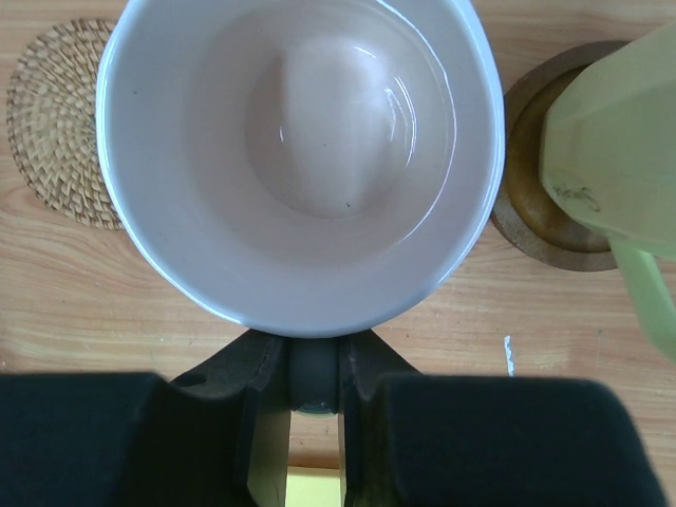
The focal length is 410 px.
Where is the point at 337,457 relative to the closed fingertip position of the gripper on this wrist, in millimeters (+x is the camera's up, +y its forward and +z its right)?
(-108, 102, 8)

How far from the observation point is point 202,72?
0.111 m

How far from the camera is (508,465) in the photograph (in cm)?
2.9

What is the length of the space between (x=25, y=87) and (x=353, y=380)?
0.797ft

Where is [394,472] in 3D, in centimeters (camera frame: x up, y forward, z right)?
(-1.7, 3.1, 0.5)

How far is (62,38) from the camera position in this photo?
0.207 m

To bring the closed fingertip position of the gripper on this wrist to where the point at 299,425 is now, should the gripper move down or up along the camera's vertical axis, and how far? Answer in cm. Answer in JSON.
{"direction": "down", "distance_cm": 8.7}

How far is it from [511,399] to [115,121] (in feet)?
0.309

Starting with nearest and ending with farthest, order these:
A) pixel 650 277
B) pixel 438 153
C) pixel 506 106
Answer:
pixel 438 153 < pixel 650 277 < pixel 506 106

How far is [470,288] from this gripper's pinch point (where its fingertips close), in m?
0.111

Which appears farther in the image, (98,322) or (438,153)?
(98,322)

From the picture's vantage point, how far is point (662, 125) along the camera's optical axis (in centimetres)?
10.0

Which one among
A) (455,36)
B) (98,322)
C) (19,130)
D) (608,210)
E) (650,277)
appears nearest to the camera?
(455,36)

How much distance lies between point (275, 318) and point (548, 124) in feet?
0.479

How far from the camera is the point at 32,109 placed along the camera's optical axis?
21.5cm

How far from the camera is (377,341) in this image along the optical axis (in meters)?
0.099

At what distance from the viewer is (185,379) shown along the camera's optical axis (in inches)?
2.86

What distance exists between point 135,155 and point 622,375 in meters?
0.265

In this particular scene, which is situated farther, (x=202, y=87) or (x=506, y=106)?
(x=506, y=106)

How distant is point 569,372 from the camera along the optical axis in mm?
231

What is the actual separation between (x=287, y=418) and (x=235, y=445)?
5.1 centimetres

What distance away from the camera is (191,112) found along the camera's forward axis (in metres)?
0.115

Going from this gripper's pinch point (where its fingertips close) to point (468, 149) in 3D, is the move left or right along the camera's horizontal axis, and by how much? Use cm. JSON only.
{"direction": "right", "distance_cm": 3.8}

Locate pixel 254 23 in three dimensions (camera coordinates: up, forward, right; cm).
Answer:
(6.1, 10.9, -2.2)

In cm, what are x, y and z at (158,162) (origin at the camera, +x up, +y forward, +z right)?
(2.3, 10.5, -4.5)

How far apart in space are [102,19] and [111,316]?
0.528ft

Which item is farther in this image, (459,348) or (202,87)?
(459,348)
